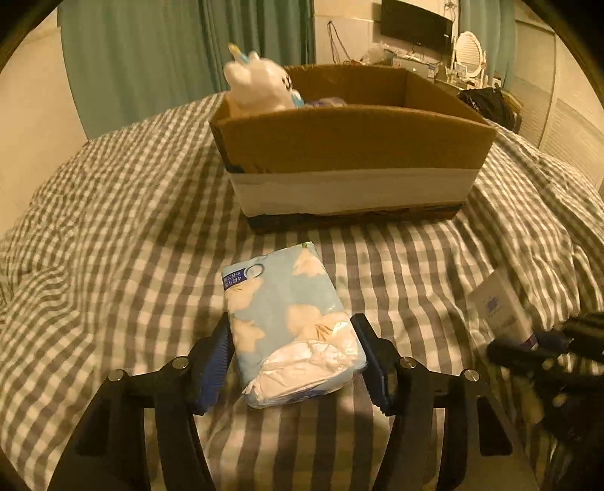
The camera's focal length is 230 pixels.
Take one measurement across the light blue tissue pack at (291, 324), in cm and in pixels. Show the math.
Real size: about 4.9 cm
Endpoints: (233, 342), (343, 309)
Size in pixels = sqrt((343 - 233)^2 + (342 - 309)^2) = 115 px
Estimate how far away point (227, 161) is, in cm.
13.7
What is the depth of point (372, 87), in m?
0.23
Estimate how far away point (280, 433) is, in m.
0.09
